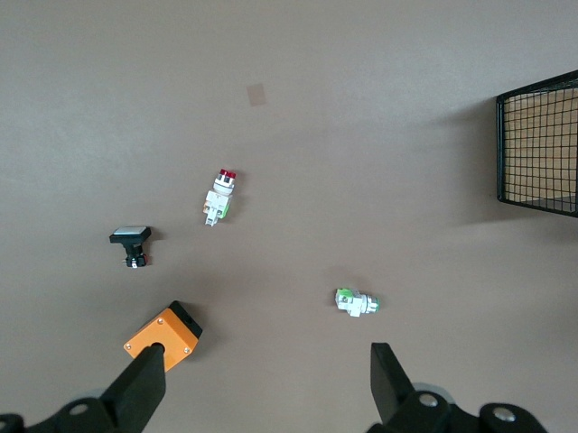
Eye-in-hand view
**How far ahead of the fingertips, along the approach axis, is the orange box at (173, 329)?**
Around 34 cm

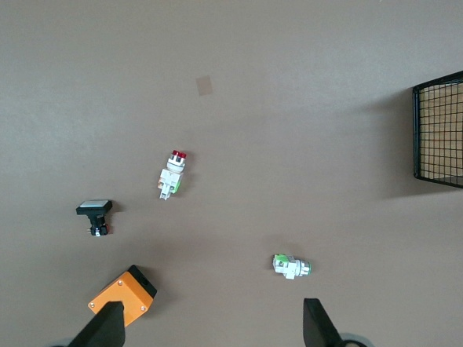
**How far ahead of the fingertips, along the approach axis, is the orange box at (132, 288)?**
Around 34 cm

